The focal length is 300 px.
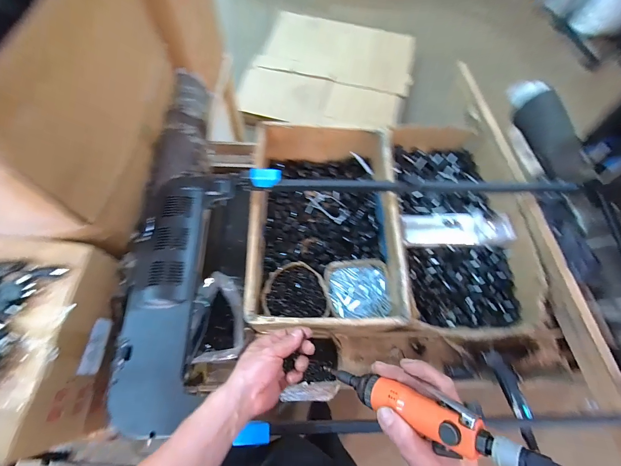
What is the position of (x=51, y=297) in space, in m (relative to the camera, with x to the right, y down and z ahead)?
(-0.454, 0.113, 0.522)

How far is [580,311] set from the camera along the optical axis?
2.131ft

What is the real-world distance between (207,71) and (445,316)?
3.374 ft

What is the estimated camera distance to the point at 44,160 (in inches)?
17.09

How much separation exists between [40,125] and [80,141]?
0.232ft

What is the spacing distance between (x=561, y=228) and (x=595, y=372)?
1.065 ft

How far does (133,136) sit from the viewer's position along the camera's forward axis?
639mm

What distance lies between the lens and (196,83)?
83.7 centimetres

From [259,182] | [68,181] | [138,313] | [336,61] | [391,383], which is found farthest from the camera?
[336,61]

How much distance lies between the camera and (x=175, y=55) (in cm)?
81.8

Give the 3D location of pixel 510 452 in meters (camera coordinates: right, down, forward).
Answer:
(0.173, 0.189, 0.257)

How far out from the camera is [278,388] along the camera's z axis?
46.5 cm

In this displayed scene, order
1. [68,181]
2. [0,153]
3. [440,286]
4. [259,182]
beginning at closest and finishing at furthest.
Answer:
[0,153]
[68,181]
[259,182]
[440,286]

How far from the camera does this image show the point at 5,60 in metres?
0.357

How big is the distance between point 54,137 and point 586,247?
1070 mm

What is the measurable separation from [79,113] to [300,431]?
0.627 metres

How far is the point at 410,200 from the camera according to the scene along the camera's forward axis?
0.890 metres

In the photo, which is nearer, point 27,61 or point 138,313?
point 27,61

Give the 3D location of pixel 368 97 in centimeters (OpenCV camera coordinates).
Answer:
(36.8, -86.8, 190.8)

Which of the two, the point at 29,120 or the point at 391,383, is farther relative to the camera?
the point at 29,120

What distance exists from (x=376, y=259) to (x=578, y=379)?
1.984 ft

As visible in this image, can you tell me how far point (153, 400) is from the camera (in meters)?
0.488

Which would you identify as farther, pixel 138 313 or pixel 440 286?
pixel 440 286
